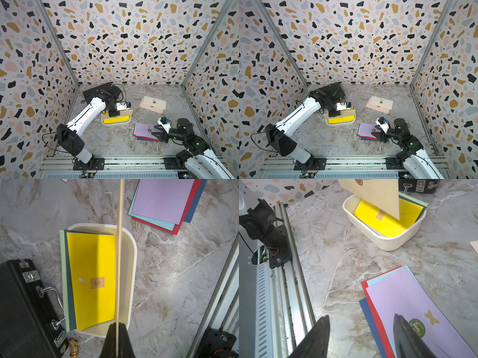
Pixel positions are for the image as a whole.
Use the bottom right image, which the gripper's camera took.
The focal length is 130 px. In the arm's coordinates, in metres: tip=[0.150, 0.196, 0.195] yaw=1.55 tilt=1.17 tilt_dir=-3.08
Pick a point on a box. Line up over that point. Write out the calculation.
Box: pixel (388, 244)
Where the gripper would land: (380, 345)
Gap right in the image: about 0.040 m
Gap up in the image: about 0.192 m
Image right, in the arm's axes = (cos(yaw), sin(yaw)) = (cos(1.55), sin(1.55)) = (0.021, 1.000)
Image up, in the arm's axes = (-sin(yaw), cos(yaw)) = (-1.000, 0.021)
Move = gap right * image right + gap up * image up = 0.040 * (0.021, 1.000) + 0.192 * (-1.000, 0.021) = (-0.191, 0.044) m
Target = tip + move = (0.150, 0.196) + (-0.191, 0.044) = (-0.041, 0.240) m
Length of the move = sqrt((-0.191)^2 + 0.044^2) = 0.196 m
Lined up before the move (within 0.02 m)? 0.196 >= 0.02, so no
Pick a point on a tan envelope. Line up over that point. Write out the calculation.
Tan envelope: pixel (377, 184)
Where the gripper would land: (380, 345)
Gap right in the image: about 0.025 m (measured parallel to the ground, though from here the point appears left of the landing spot)
Gap up in the image: about 0.218 m
Image right, in the arm's axes = (cos(yaw), sin(yaw)) = (cos(1.55), sin(1.55)) = (0.021, 1.000)
Image up, in the arm's axes = (-sin(yaw), cos(yaw)) = (-1.000, 0.021)
Move = gap right * image right + gap up * image up = 0.025 * (0.021, 1.000) + 0.218 * (-1.000, 0.021) = (-0.217, 0.030) m
Target = tip + move = (0.150, 0.196) + (-0.217, 0.030) = (-0.067, 0.226) m
Length of the move = sqrt((-0.217)^2 + 0.030^2) = 0.219 m
Lined up before the move (within 0.02 m)? 0.219 >= 0.02, so no
